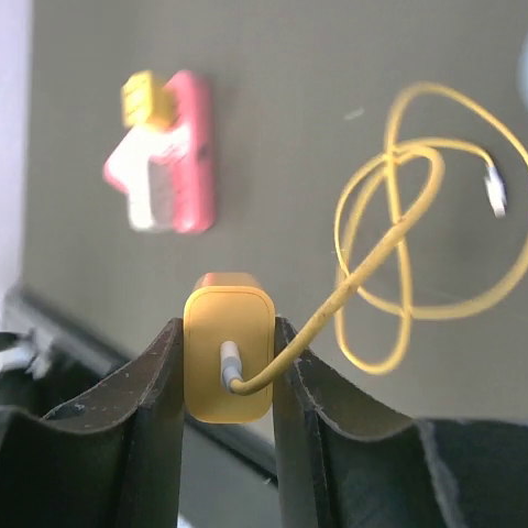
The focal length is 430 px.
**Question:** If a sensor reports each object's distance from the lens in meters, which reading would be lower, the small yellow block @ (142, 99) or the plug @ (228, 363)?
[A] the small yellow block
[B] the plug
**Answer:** [B]

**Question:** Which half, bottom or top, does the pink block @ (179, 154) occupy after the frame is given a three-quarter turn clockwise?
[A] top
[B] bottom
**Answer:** [B]

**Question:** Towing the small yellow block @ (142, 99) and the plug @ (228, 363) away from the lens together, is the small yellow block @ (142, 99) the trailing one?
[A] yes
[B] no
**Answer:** [B]

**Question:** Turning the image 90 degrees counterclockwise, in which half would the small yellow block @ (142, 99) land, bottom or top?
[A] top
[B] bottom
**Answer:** [B]

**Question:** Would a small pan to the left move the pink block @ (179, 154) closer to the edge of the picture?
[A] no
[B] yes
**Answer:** [A]

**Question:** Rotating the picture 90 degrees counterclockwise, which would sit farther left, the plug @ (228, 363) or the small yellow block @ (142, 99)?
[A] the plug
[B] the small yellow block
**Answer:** [B]

